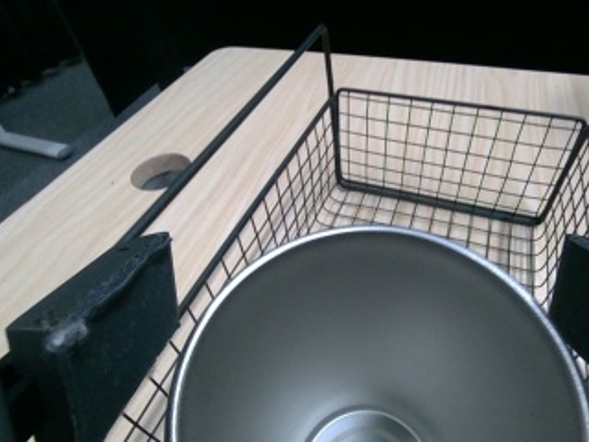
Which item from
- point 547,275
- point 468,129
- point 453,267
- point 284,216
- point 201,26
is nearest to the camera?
point 453,267

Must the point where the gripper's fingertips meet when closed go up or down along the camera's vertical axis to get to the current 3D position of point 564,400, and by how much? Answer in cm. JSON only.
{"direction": "down", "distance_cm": 2.8}

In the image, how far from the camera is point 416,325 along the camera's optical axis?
121 mm

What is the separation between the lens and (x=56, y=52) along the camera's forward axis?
221.6 centimetres

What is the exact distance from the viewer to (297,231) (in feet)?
0.90

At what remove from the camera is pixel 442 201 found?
27.7cm

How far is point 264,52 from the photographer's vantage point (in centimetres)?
49.6

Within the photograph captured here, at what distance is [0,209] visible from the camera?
1.48m

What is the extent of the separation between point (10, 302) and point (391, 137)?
0.30 metres

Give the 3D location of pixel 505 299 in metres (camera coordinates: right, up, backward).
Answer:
(0.053, -0.020, -0.095)

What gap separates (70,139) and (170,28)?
29.11 inches

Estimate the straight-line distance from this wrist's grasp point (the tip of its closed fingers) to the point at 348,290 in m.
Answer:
0.02

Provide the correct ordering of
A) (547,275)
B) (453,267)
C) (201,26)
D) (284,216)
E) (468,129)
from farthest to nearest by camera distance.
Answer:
1. (201,26)
2. (468,129)
3. (284,216)
4. (547,275)
5. (453,267)

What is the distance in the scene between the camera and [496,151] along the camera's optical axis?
0.31 meters

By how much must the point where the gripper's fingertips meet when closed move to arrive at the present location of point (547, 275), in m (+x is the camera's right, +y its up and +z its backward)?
(0.133, -0.025, -0.115)

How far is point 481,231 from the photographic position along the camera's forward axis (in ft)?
0.84

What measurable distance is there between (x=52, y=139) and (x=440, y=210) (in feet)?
6.26

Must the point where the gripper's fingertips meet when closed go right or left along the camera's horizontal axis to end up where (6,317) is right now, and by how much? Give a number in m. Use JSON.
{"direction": "left", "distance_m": 0.193}

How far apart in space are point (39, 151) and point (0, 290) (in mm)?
1638

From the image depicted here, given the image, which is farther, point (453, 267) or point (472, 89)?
point (472, 89)

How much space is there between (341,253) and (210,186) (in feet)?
0.74

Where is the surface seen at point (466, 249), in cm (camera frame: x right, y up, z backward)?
(4.5, -0.7, -10.0)

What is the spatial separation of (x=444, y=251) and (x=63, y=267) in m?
0.26

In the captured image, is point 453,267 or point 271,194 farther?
point 271,194

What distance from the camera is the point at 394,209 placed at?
27.9 cm

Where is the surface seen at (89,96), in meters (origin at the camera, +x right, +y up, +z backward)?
(-0.990, 0.604, -2.021)
